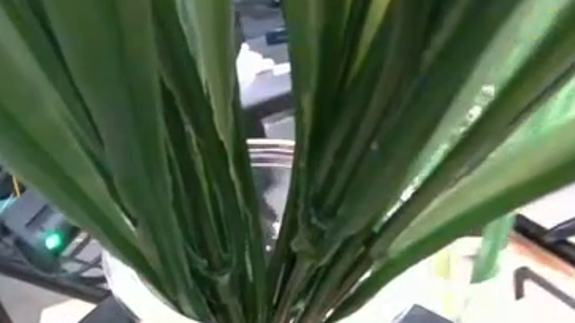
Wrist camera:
Which has the larger distance to the camera, the point at column 539, row 243 or the point at column 165, row 320?
The point at column 539, row 243.

How far from the camera would you say the point at column 26, row 231 is? In inches, please.
17.1 inches.

the depth at the point at column 311, row 317? In inches, please.
3.1 inches.

Give me the range from the camera to the point at column 297, row 284. In inches, please.
3.1 inches.

Say the depth of the point at column 319, row 220. In inches, please.
2.7 inches.

How far away does the point at column 357, row 227 sit from the point where this was shot? In inches, please.
2.7 inches.

How far are the point at column 311, row 317 and the point at column 539, row 243 from each other? In inches, please.
28.9 inches.

